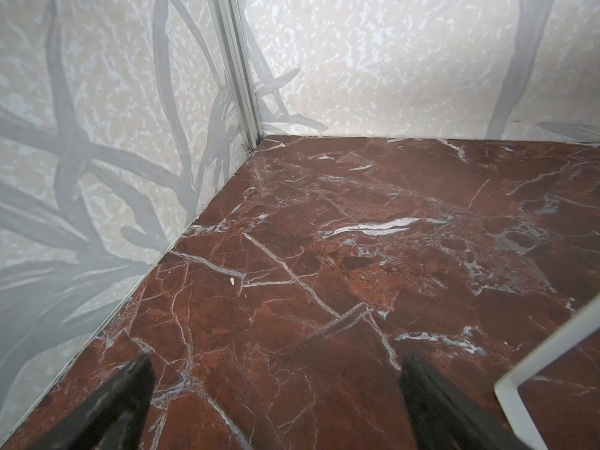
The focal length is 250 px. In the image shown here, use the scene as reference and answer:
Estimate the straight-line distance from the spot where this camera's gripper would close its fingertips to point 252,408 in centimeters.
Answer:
10.4

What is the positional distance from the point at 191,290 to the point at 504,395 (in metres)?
0.246

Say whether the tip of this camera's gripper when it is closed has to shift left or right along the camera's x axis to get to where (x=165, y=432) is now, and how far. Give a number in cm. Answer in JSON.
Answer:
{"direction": "left", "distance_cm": 8.2}

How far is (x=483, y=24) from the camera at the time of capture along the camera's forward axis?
324 millimetres

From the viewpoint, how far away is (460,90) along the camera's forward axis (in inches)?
14.64

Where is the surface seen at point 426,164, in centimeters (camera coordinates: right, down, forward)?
(16.2, -7.4, 34.3)

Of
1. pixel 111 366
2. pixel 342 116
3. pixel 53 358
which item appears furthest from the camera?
pixel 342 116

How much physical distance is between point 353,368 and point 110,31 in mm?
380

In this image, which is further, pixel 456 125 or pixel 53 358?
pixel 456 125

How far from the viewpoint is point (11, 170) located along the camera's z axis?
0.634ft

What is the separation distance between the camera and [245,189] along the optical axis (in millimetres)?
354

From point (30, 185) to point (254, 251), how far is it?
21.3cm

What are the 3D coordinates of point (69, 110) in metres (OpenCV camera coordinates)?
(-0.226, -0.105, 0.226)

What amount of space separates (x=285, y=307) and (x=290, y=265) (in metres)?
0.043

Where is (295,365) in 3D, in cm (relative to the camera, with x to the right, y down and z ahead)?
(-0.4, 9.7, 18.7)

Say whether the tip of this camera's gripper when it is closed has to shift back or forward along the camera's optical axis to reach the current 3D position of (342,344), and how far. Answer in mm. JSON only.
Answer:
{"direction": "forward", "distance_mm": 101}

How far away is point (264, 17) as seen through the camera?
381 mm

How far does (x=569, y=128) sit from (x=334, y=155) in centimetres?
29.9

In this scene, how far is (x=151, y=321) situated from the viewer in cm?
22.4

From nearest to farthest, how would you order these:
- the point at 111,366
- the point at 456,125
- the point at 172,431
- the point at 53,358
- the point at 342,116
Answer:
1. the point at 172,431
2. the point at 111,366
3. the point at 53,358
4. the point at 456,125
5. the point at 342,116

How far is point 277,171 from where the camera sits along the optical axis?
0.377 m

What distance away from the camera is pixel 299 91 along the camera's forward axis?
1.436 ft

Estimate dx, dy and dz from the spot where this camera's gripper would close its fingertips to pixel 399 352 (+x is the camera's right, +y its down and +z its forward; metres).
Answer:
(0.080, 0.034, 0.094)

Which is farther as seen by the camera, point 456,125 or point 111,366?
point 456,125

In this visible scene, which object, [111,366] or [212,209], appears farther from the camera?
[212,209]

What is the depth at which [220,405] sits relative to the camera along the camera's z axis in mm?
173

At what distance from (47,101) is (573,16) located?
1.782 ft
